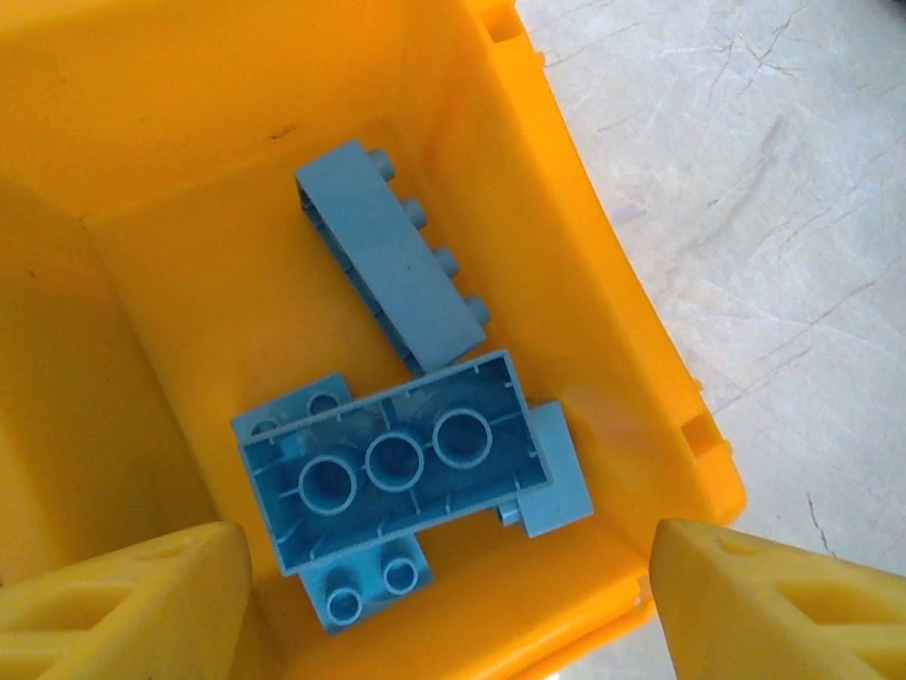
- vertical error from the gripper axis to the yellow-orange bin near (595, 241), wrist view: up by 0.041 m
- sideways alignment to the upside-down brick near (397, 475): left by 0.012 m
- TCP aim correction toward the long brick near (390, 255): left by 0.015 m, up by 0.029 m
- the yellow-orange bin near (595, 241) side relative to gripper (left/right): right
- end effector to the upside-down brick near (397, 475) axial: 0.033 m
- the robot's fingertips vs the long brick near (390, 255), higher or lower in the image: lower
